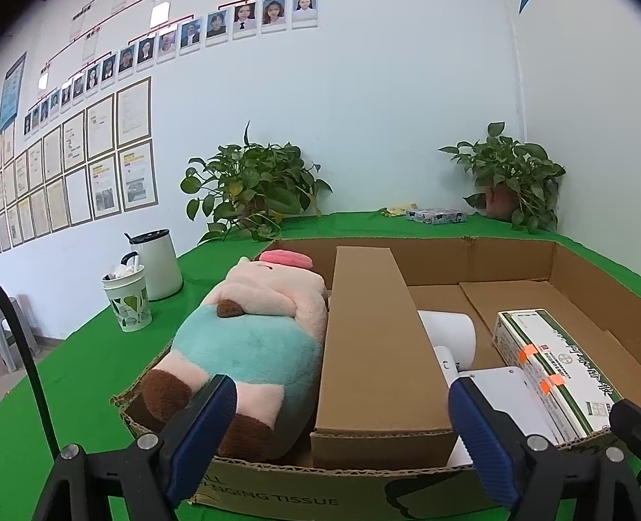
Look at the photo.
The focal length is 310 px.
Q1. Which of the two, the small pack at <435, 216> or the plush pig at <245, 342>, is further from the camera?
A1. The small pack is the farther one.

Q2. Which of the two, the shallow cardboard box at <289, 489> or pixel <95, 407>, is further from the camera?
A2. Pixel <95, 407> is the farther one.

Q3. Which of the two, the white hair dryer at <453, 335> or the patterned cup at <127, 300>, is further from the camera?
A3. The patterned cup is the farther one.

